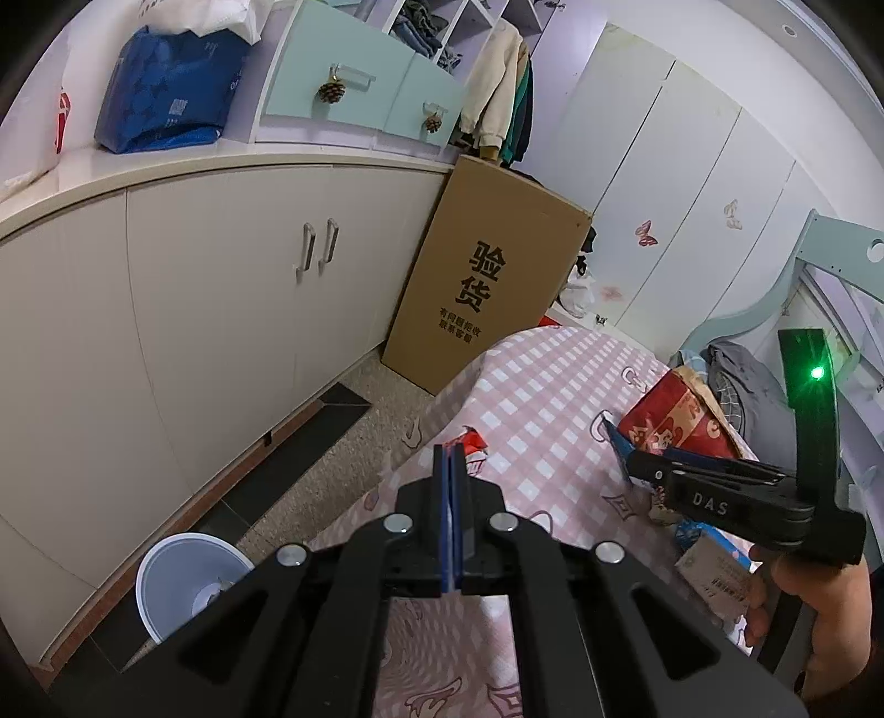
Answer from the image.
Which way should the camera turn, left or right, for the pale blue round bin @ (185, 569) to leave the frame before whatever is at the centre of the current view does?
Right
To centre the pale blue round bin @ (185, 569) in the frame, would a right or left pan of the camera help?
Left
